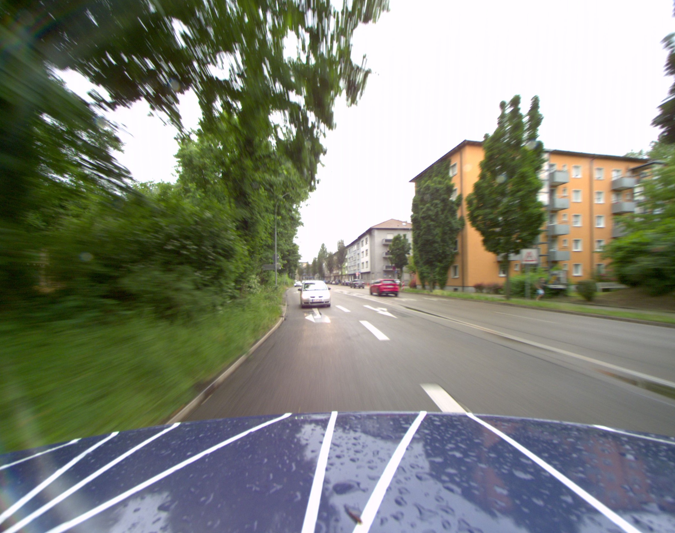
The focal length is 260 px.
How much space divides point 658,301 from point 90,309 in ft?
66.3

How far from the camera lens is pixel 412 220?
85.6 ft

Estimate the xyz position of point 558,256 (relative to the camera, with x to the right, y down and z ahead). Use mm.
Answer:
(23190, -984, 27859)

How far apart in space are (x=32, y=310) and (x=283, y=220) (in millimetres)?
20846

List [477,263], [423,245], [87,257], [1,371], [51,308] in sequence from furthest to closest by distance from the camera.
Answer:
1. [477,263]
2. [423,245]
3. [87,257]
4. [51,308]
5. [1,371]

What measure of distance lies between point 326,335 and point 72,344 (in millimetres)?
5325

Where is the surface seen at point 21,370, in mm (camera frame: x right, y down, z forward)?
(-3518, 1157, 2832)

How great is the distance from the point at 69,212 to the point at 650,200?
35489 millimetres

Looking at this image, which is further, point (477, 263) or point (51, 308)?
point (477, 263)

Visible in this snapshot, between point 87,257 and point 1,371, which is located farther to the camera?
point 87,257

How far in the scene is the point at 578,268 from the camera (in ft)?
99.4

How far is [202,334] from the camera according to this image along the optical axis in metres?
5.29

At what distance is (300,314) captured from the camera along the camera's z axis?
1280 centimetres

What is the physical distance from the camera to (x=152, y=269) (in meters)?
7.14

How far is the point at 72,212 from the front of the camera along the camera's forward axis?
27.0 ft

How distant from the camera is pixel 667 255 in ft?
37.3

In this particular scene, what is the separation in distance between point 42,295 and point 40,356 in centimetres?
355

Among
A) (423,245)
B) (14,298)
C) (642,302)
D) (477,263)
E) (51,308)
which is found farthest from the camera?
(477,263)

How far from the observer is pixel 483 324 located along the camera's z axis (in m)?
9.03

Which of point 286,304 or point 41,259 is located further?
point 286,304

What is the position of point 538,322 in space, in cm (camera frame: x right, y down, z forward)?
(727, 204, 945)

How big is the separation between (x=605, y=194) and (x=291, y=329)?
40.8m

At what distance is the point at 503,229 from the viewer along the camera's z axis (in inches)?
607
